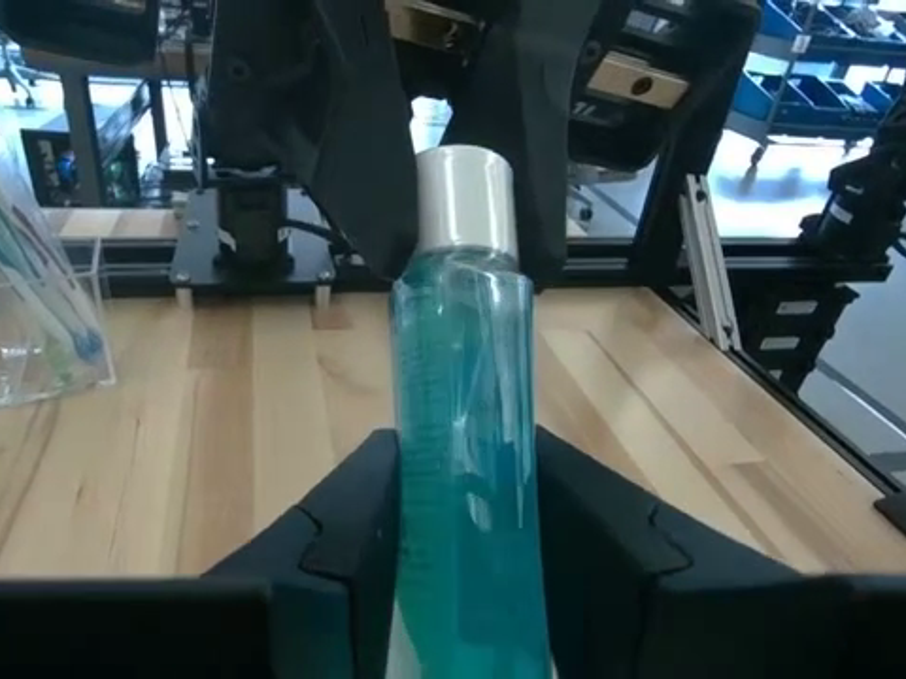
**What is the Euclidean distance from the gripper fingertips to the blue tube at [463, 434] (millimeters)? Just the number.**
19

